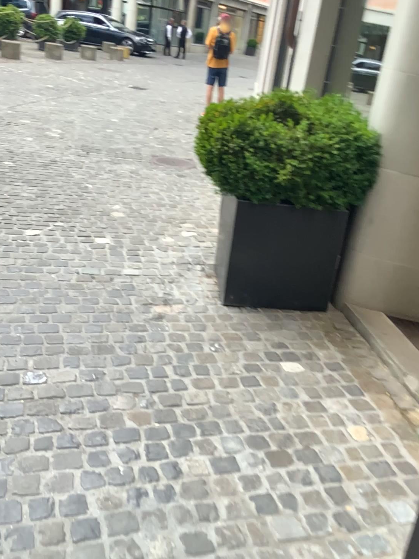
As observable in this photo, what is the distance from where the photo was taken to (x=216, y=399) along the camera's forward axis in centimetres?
246

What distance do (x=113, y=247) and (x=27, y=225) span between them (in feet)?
2.28

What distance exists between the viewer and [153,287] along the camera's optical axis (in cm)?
342

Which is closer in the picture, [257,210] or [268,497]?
[268,497]

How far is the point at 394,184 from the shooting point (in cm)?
313

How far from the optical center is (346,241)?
3346 millimetres

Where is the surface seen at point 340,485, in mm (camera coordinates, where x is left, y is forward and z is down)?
(-440, 2013, 694)

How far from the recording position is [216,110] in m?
3.23

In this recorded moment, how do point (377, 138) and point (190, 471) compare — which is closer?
point (190, 471)

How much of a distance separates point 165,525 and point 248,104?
218 cm

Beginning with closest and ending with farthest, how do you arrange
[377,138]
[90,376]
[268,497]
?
[268,497] → [90,376] → [377,138]

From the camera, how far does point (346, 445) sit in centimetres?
223

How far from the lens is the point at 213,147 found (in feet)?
10.2

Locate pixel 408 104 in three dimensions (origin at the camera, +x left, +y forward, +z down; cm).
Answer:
(-99, 300, -87)

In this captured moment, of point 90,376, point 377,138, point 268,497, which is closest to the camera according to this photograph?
point 268,497

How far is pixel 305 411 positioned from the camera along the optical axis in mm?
2438

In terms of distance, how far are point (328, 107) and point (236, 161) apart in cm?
59

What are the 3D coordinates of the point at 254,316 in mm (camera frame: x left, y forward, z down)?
(-242, 3267, 200)

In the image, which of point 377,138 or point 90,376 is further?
point 377,138

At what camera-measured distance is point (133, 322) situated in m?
2.99

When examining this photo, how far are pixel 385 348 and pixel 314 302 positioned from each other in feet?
1.76

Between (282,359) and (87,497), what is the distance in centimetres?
126

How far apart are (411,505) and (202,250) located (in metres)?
2.47
